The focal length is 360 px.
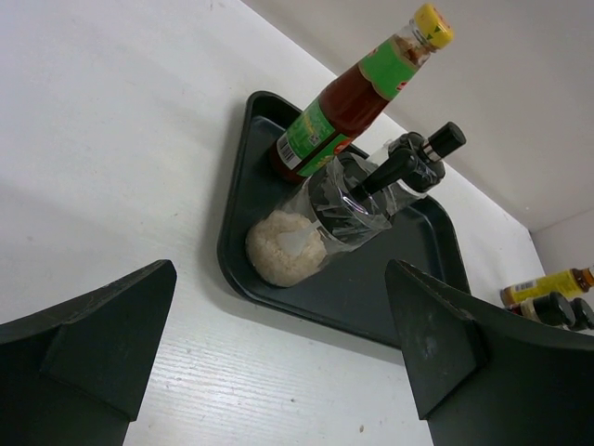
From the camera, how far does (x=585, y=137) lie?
2.082ft

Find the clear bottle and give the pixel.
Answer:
(321,223)

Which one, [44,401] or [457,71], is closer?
[44,401]

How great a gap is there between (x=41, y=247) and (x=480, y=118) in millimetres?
666

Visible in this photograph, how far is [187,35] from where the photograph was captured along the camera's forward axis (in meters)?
0.385

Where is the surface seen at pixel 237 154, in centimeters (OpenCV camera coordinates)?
(-4.6, -6.4, 31.4)

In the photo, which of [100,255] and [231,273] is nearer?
[100,255]

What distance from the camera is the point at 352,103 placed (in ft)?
0.983

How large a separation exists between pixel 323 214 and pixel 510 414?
6.84 inches

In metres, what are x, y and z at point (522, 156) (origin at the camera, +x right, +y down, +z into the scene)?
(0.444, -0.137, 0.684)

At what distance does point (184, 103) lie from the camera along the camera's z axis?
0.337m

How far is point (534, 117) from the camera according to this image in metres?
0.613

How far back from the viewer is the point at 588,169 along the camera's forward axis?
69.0cm

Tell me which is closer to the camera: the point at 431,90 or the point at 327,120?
the point at 327,120

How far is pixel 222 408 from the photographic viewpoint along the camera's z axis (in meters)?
0.232

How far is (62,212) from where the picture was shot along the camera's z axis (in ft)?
0.747

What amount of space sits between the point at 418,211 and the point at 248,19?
354mm

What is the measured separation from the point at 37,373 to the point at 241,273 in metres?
0.215
